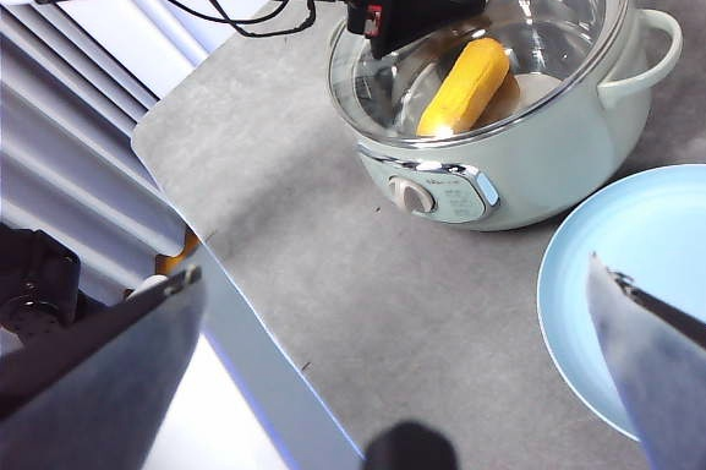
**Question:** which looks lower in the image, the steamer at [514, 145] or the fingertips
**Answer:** In the image, the fingertips appear lower than the steamer at [514, 145].

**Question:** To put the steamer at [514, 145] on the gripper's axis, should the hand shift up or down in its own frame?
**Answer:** Shift down.

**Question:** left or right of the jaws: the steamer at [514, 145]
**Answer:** I'd say right.

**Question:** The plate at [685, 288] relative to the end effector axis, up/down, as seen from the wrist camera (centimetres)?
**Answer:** Nudge it 13.5 centimeters down.

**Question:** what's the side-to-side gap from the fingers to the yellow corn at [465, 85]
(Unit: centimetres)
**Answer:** My estimate is 5.5 centimeters right.

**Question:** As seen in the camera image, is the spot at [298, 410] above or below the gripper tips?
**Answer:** In the camera image, the spot at [298, 410] is below the gripper tips.

